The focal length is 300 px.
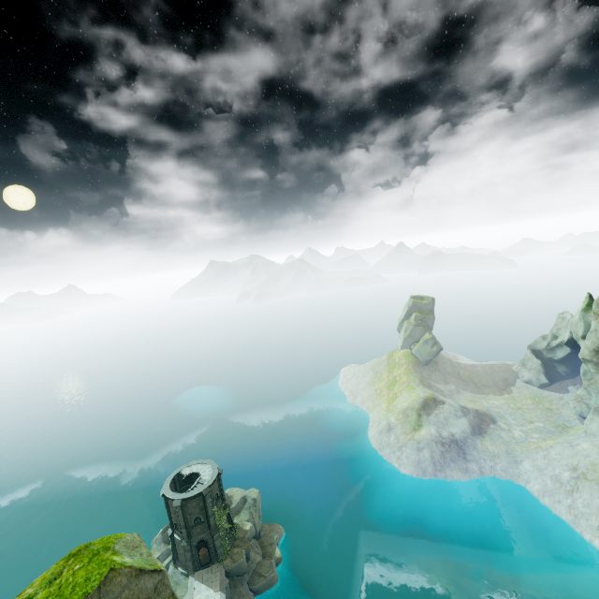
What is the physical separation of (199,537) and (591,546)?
49.5 m

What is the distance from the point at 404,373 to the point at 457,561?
37.7 metres

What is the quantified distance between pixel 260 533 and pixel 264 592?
7.39 m

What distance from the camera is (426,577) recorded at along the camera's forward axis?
43.2 m

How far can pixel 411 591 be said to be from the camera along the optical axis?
42.2 metres

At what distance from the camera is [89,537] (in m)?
60.4

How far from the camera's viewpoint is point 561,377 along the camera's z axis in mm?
66062

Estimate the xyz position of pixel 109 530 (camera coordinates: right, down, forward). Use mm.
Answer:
(-39985, 48433, 62875)

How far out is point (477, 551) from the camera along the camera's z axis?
4300 centimetres

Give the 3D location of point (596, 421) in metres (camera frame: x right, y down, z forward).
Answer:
(47.50, 19.52, 47.88)

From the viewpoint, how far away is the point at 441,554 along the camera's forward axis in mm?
44188

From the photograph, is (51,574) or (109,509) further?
(109,509)

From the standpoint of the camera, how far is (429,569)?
143 feet

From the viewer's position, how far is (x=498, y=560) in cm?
4128

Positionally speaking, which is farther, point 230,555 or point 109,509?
point 109,509

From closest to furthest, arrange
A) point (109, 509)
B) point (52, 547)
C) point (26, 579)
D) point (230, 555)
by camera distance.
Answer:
1. point (230, 555)
2. point (26, 579)
3. point (52, 547)
4. point (109, 509)

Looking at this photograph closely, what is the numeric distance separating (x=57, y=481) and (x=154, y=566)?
102970 mm

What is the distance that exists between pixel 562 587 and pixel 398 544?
19.7 meters

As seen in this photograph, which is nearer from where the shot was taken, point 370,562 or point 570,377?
point 370,562

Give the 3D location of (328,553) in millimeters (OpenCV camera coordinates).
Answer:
(4854, 41839, 49312)

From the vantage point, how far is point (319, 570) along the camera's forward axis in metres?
47.2

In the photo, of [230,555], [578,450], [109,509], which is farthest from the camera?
[109,509]

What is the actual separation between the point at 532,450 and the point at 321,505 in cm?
3864
